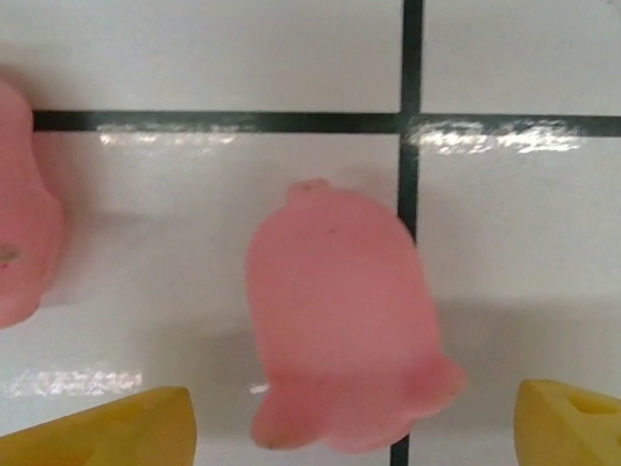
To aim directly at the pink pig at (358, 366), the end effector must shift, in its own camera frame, up.
